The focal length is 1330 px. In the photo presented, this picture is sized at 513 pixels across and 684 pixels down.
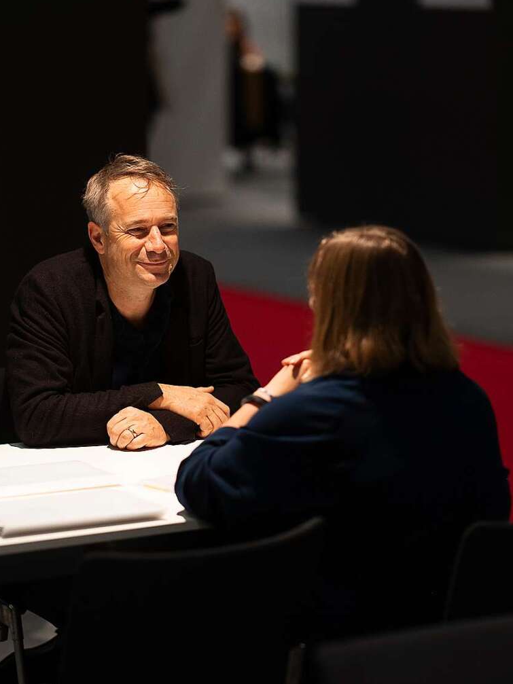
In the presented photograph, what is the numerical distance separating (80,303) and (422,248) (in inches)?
297

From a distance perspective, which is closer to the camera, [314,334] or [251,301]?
[314,334]

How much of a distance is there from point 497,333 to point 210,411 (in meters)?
4.66

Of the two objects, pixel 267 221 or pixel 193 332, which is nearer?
pixel 193 332

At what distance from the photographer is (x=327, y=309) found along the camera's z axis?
2.38 metres

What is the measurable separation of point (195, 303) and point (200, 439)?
0.48 metres

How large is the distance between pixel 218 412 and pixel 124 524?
2.58 feet

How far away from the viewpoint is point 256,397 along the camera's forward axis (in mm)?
2733

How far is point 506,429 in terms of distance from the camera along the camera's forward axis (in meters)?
5.63

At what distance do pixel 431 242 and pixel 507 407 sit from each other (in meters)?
4.96

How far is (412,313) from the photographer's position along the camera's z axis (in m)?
2.37

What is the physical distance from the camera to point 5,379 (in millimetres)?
3325

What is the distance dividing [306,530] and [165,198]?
4.53 feet

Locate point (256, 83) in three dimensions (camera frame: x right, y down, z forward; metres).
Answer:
(0.00, -2.91, 14.96)

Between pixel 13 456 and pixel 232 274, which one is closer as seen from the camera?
pixel 13 456

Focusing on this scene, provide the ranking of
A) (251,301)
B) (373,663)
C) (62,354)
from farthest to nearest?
(251,301)
(62,354)
(373,663)

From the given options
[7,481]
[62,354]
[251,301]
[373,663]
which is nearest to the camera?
[373,663]

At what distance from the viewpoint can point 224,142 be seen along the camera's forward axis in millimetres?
13388

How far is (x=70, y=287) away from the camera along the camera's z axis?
3.31 m

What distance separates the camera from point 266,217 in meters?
12.6

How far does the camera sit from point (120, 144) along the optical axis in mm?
4777

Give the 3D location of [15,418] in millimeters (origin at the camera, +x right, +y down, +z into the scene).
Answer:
(-571, 180, 3145)

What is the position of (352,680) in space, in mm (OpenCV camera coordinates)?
(128, 451, 1773)
